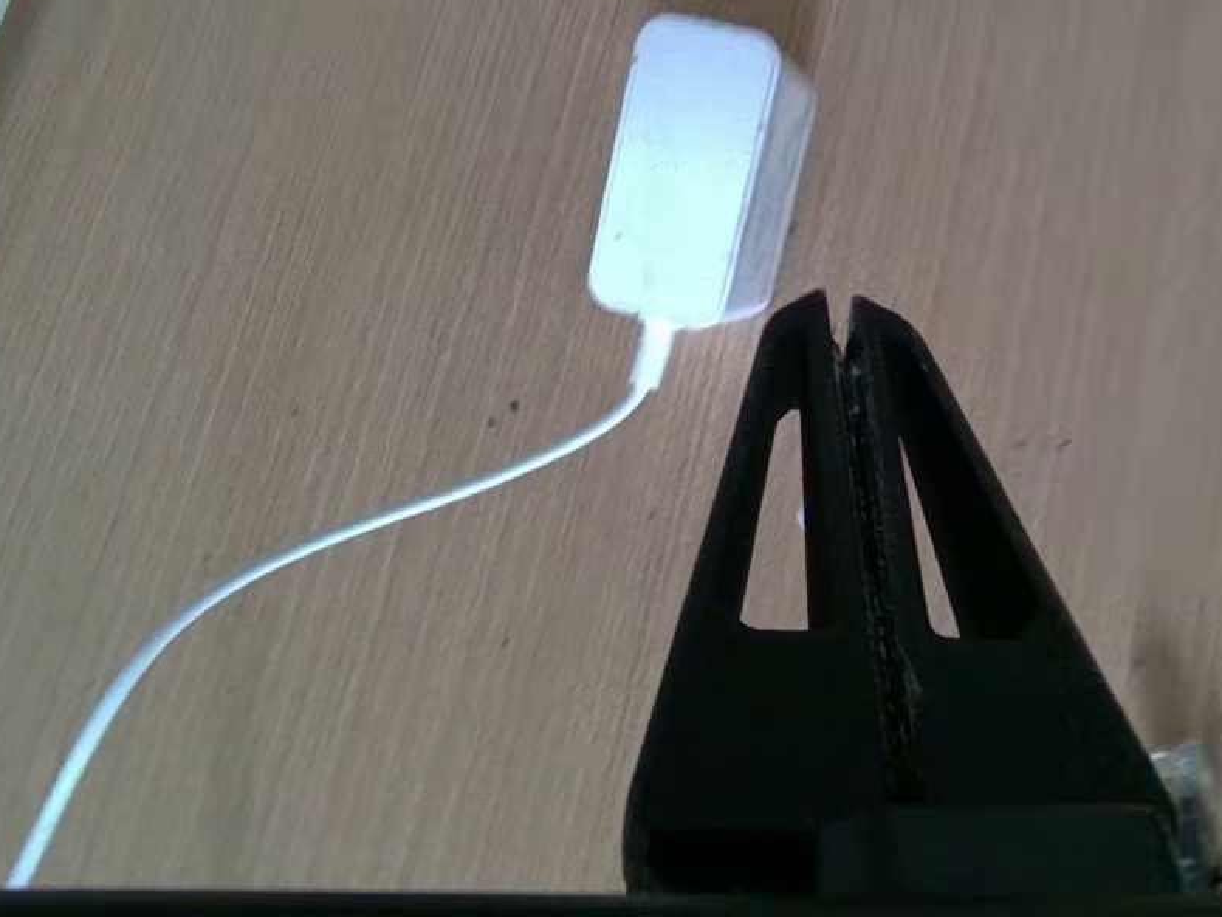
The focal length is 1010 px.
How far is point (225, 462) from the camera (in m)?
0.244
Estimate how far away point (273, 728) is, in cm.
22.9
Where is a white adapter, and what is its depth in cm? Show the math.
Location: (719, 98)
Opposite edges: (672, 324), (735, 27)
Span in pixels = sqrt((735 - 672)^2 + (324 - 27)^2) = 304 px
Physical span ≈ 5.6 cm
Depth = focal length * physical span / span in pixels = 1010 * 5.6 / 304 = 18.6 cm
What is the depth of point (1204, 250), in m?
0.219
